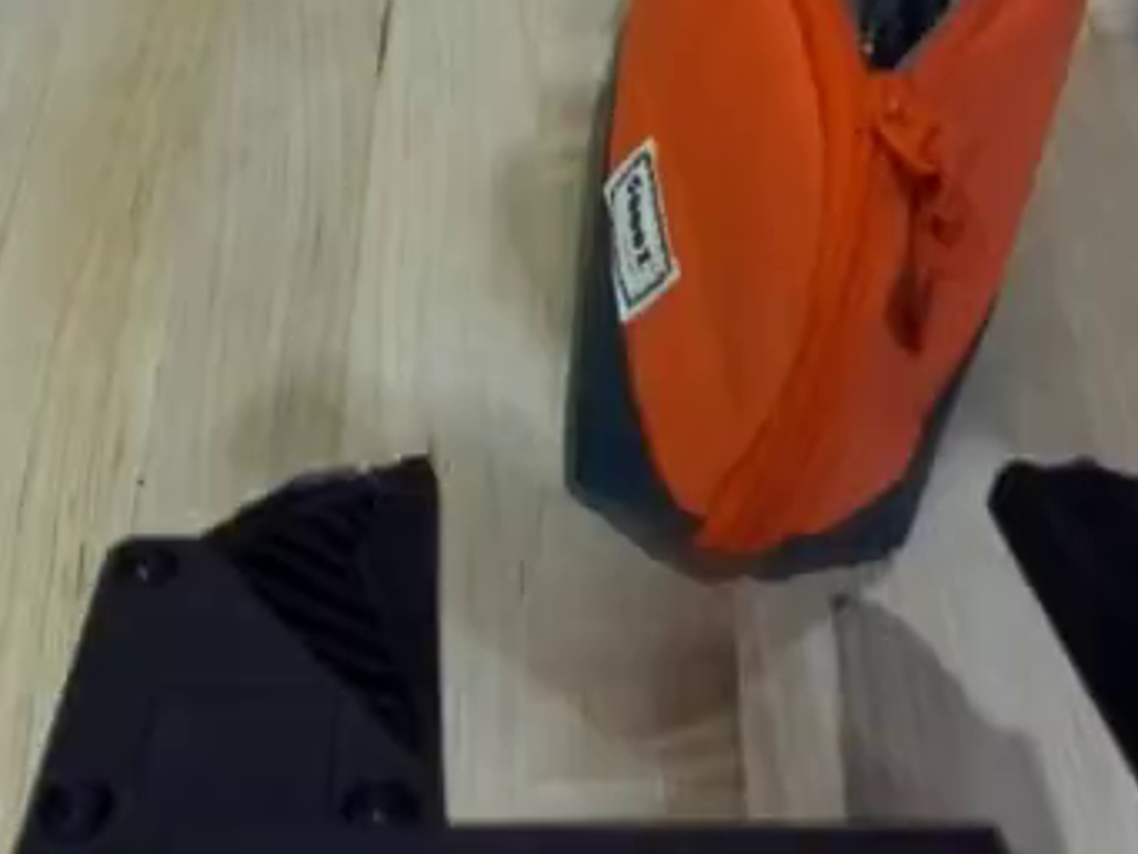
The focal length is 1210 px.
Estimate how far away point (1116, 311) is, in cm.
31.3
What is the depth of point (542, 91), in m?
0.343
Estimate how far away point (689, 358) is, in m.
0.248
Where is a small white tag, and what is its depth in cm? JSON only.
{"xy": [642, 251], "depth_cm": 26.6}
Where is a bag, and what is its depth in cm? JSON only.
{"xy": [849, 25], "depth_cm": 22.1}
